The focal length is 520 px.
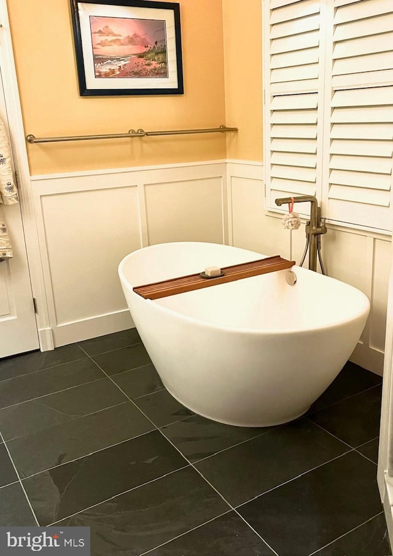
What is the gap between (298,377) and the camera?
6.64ft

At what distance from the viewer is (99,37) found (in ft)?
9.63

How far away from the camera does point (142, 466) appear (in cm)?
205

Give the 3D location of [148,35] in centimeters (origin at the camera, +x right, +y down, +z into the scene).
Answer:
(-28, -145, 309)

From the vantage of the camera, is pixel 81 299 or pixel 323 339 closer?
pixel 323 339

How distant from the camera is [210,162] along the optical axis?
3.49 metres

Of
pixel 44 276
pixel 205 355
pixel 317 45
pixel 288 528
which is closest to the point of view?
pixel 288 528

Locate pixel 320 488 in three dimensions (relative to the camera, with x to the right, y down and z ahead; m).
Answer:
(0.45, 0.77, 1.88)

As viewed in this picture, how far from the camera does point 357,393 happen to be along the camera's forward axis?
2.51 metres

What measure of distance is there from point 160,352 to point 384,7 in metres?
1.78

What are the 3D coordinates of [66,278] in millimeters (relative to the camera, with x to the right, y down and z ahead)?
(-792, 2, 3143)

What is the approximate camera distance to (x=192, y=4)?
3217 millimetres

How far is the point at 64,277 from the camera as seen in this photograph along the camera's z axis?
123 inches

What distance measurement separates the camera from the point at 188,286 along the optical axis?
2.57m

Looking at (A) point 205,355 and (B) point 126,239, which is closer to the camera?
(A) point 205,355

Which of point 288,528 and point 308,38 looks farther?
point 308,38

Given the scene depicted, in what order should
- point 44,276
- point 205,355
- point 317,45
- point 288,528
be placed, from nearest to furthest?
point 288,528, point 205,355, point 317,45, point 44,276

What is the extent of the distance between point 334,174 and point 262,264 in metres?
0.61

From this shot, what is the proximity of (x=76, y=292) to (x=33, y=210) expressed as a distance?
57cm

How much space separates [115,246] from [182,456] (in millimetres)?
1554

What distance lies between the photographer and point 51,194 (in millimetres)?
2996

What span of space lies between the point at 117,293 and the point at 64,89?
125 centimetres

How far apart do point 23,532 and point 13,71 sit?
2209 millimetres
